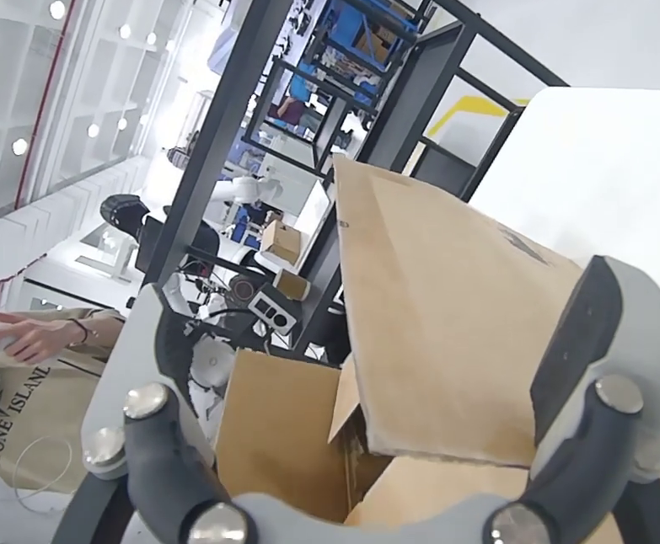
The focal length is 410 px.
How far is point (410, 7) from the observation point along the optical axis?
119.11 inches

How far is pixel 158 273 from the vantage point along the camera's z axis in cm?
84.3

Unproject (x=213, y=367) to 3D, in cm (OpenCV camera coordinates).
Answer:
(-12.7, 10.6, 47.9)

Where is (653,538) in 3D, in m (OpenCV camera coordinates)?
(0.058, 0.049, 0.068)

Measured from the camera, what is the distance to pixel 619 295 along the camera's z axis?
0.074 m

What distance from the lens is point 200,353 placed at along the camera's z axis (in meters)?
0.482

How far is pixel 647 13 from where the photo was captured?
1.104m

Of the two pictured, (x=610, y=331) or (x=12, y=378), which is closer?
(x=610, y=331)

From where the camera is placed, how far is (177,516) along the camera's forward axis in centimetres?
6.9

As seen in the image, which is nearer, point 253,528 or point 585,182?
point 253,528

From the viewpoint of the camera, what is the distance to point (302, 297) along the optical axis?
1023mm

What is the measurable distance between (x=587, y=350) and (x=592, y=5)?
194.3 centimetres

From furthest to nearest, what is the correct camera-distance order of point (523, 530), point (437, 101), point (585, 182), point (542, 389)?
point (437, 101), point (585, 182), point (542, 389), point (523, 530)

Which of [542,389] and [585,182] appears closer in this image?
[542,389]

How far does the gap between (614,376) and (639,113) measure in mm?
457

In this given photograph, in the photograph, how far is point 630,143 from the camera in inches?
14.85

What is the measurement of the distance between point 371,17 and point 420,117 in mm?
388

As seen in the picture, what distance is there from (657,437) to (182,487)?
0.085 m

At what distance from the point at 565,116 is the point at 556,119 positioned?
0.058 ft

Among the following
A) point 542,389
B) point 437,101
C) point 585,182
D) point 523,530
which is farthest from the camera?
point 437,101

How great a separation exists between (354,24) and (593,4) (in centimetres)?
194.4

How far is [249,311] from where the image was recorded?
0.533m

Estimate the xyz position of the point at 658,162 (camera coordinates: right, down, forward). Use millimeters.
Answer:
(313, -102, 340)
